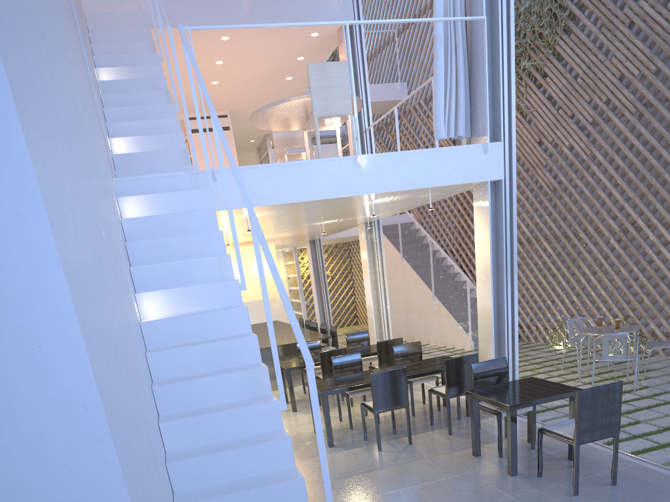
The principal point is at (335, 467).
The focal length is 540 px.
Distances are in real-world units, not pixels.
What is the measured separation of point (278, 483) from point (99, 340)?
2.53ft

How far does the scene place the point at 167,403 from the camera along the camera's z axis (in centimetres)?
168

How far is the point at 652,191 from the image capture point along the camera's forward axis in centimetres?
516

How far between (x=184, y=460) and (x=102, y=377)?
2.59 ft

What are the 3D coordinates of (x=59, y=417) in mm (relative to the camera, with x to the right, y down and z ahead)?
(-354, -64, 692)

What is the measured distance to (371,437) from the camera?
306cm

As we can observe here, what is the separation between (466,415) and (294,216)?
1.52 metres

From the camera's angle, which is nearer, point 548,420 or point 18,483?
point 18,483

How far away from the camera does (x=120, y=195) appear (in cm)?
224

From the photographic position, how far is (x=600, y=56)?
3830 millimetres

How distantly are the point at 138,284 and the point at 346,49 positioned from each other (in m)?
3.22

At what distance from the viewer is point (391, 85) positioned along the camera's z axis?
595 cm

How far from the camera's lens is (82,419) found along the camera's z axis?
700 mm

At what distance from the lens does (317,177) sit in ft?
7.99

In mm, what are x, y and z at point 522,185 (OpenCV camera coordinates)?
(1666, -2503, 4786)

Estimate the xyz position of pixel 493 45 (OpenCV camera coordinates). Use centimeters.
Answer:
(74, -198, 253)

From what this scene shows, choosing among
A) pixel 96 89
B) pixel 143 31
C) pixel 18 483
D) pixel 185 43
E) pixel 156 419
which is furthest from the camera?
pixel 143 31

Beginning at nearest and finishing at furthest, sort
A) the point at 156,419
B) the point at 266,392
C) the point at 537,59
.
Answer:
1. the point at 156,419
2. the point at 266,392
3. the point at 537,59

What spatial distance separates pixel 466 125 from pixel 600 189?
2.01 meters

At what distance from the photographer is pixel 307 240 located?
6028 mm

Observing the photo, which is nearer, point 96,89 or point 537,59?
point 96,89

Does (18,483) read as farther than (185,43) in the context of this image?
No

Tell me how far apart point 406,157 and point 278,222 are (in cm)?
105
